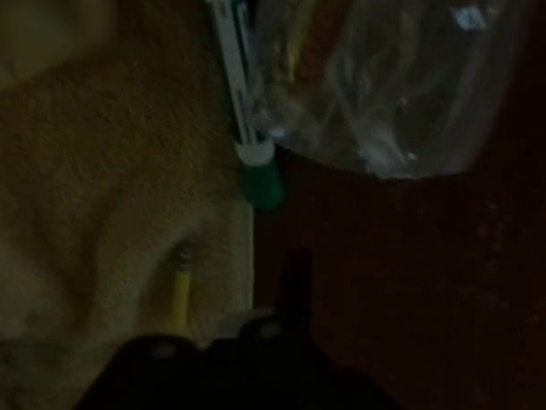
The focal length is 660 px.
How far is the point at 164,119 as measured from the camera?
10.80 inches

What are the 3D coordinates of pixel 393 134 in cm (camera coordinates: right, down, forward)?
(4.5, -2.6, 24.4)

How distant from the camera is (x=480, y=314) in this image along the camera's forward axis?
0.35 meters

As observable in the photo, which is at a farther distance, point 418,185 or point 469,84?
point 418,185

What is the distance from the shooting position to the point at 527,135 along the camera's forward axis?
278mm

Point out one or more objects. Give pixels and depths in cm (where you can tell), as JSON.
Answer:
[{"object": "clear bag", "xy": [401, 49]}, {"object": "beige cloth", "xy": [98, 148], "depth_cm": 28.3}]

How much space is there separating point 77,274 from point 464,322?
20.4cm

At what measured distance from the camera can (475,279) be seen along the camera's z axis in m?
0.34

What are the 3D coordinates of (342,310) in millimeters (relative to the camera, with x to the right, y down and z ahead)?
(39, 58, 364)

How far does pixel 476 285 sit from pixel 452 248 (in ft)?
0.10

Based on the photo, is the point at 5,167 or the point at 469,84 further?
the point at 5,167

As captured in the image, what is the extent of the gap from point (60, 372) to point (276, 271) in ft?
0.46

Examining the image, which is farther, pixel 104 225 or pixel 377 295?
pixel 377 295

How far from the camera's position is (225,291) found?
346mm

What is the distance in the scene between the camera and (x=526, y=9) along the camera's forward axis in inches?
9.23

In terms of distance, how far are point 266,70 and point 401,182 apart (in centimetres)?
9.5

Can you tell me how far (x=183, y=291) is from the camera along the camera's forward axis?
0.34 meters

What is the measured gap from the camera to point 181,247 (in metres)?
0.32
